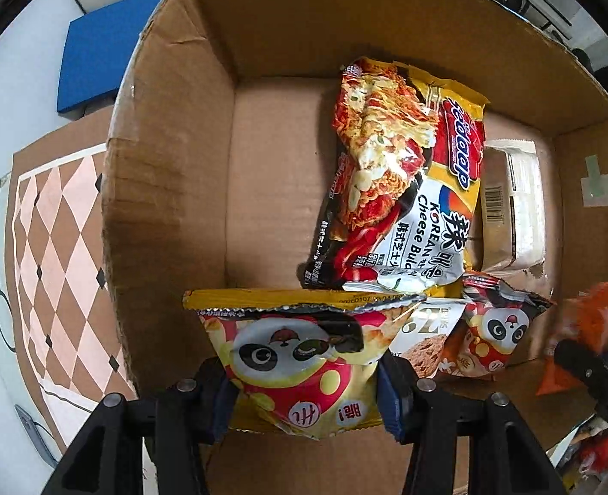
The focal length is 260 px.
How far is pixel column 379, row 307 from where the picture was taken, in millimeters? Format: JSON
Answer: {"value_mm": 76}
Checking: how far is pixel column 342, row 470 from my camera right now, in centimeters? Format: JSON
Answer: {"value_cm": 9.7}
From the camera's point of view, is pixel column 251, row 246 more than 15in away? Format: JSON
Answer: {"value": false}
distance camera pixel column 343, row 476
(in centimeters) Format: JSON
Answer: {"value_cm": 9.2}
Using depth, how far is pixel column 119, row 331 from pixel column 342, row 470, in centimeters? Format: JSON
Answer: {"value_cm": 12.0}
